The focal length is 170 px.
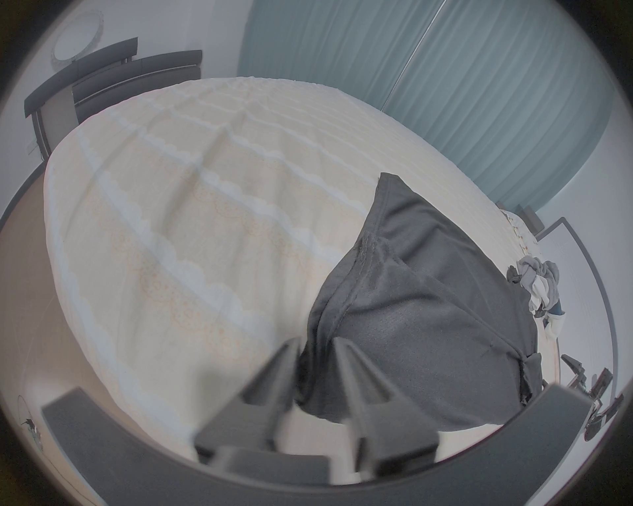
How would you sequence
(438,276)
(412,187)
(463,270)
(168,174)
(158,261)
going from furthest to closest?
(412,187) > (463,270) > (438,276) > (168,174) > (158,261)

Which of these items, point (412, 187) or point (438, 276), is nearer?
point (438, 276)

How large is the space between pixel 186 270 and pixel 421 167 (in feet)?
1.736

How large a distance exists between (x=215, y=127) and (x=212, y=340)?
0.845ft

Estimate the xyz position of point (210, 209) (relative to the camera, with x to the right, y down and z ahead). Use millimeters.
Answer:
(-85, -35, 122)

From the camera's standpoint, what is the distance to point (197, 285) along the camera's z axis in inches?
3.64

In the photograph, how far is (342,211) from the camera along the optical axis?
0.171 m

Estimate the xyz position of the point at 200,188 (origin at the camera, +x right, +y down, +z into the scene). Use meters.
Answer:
(-0.102, -0.057, 0.128)

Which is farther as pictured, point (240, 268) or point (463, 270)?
point (463, 270)

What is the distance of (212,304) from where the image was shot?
9.0 centimetres

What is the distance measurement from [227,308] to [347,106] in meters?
0.745

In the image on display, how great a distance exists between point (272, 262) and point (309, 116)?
35.4cm

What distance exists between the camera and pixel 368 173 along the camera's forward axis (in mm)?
240

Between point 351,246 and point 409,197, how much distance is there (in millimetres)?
173

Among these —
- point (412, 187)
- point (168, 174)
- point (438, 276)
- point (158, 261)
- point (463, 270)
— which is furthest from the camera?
point (412, 187)

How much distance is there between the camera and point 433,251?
0.207 meters

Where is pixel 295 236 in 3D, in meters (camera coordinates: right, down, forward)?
(-0.017, -0.013, 0.136)

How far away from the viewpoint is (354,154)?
0.853ft

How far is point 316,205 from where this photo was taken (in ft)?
0.534

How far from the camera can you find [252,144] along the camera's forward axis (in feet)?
0.603

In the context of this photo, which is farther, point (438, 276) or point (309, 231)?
point (438, 276)

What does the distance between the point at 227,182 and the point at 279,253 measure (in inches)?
3.49

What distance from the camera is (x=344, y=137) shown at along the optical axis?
0.956 ft
